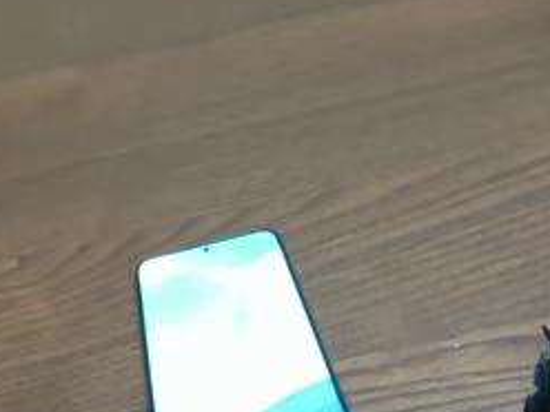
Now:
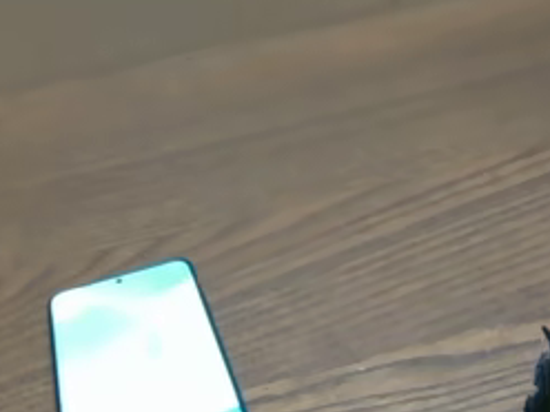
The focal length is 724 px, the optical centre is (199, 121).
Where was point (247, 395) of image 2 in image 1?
[338, 367]
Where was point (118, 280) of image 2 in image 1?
[205, 248]
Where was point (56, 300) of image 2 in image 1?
[143, 267]
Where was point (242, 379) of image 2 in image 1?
[333, 352]
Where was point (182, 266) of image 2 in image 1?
[270, 237]
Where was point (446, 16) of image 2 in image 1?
out of view
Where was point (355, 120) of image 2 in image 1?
[447, 91]
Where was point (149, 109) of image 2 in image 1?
[232, 80]
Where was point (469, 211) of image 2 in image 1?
out of view
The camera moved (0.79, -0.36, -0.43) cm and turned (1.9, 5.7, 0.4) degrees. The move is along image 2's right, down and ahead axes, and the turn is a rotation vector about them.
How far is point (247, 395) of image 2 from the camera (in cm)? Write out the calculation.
Same point in image 1: (338, 367)
Lens distortion: small
Corrected for the turn = (338, 367) rotated by (-1.9, -5.7, -0.4) degrees = (267, 390)
Shift in x = 267 - 247 = 20 px
Pixels from centre = 267 - 199 = 68 px
Depth = (focal length * move right - pixels from centre * move ahead) / shift = (724 * 0.79 - 68 * (-0.43)) / 20 = (571.96 - (-29.24)) / 20 = 601.2 / 20 = 30.1 cm
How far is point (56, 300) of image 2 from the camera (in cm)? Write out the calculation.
Same point in image 1: (143, 267)
Lens distortion: small
Corrected for the turn = (143, 267) rotated by (-1.9, -5.7, -0.4) degrees = (70, 295)
Shift in x = 70 - 56 = 14 px
Pixels from centre = 70 - 199 = -129 px
Depth = (focal length * move right - pixels from centre * move ahead) / shift = (724 * 0.79 - (-129) * (-0.43)) / 14 = (571.96 - 55.47) / 14 = 516.49 / 14 = 36.9 cm
